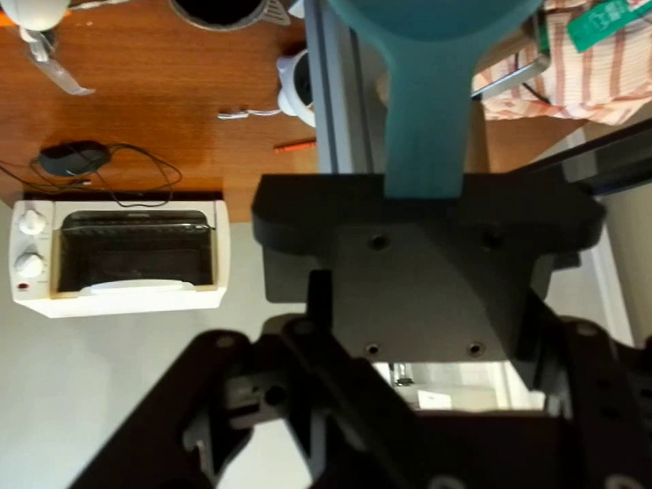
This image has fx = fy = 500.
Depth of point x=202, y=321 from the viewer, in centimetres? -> Approximately 211.0 cm
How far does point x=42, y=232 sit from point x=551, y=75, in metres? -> Approximately 0.826 m
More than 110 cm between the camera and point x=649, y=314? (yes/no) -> Yes
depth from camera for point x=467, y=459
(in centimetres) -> Approximately 7.6 cm
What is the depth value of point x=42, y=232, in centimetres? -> Approximately 86.3 cm
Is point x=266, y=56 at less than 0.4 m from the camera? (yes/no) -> No
